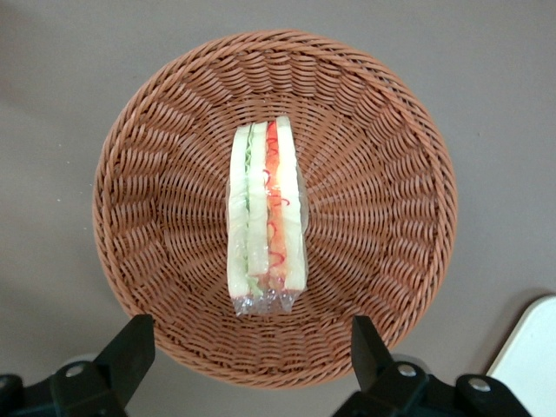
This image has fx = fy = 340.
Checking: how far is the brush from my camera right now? I don't see a brush.
Less than 0.5 metres between the lens and the sandwich? Yes.
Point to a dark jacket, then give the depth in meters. I don't see the dark jacket anywhere in the frame.
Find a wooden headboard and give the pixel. I don't see any wooden headboard in this image.
From where this photo was taken, how far away is the spot at pixel (433, 203)? It's about 0.268 metres away.
